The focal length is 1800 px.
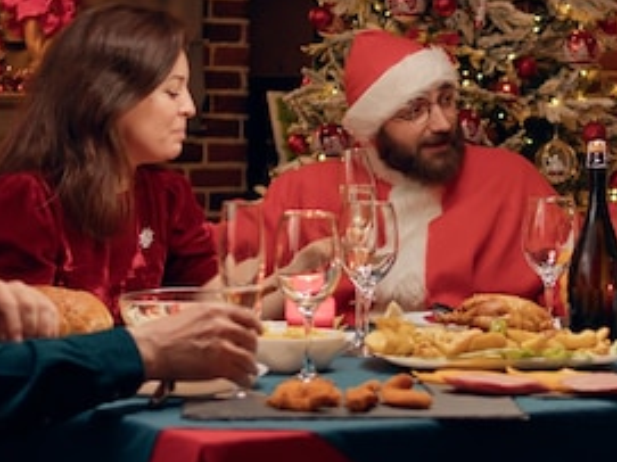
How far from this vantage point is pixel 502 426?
226 centimetres

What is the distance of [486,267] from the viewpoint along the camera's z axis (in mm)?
4439

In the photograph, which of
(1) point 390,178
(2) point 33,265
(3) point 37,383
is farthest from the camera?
(1) point 390,178

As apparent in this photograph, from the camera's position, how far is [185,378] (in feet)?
7.59

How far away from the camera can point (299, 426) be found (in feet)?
7.16

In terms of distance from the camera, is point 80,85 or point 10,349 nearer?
point 10,349

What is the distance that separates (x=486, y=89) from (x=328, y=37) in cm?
54

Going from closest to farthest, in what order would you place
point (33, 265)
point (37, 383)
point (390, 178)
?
point (37, 383)
point (33, 265)
point (390, 178)

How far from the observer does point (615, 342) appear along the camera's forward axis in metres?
2.71

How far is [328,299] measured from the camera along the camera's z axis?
274cm

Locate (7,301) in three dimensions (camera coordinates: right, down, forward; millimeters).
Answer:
(-390, 92, 2378)

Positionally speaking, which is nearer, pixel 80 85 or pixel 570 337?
pixel 570 337

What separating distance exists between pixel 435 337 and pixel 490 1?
10.0 ft

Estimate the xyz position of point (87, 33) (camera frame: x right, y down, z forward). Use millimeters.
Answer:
(-409, -368, 3390)

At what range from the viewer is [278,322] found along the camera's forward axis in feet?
9.99

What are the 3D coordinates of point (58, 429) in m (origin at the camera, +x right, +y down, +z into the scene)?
(-0.33, 0.26, 2.38)

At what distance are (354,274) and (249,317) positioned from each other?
0.44m

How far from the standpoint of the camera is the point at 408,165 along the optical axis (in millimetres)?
4373

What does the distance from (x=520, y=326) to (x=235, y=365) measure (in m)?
0.62

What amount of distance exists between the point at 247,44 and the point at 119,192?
339cm

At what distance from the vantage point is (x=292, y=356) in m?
2.59

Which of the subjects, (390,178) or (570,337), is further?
(390,178)

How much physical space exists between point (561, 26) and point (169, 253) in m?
2.46
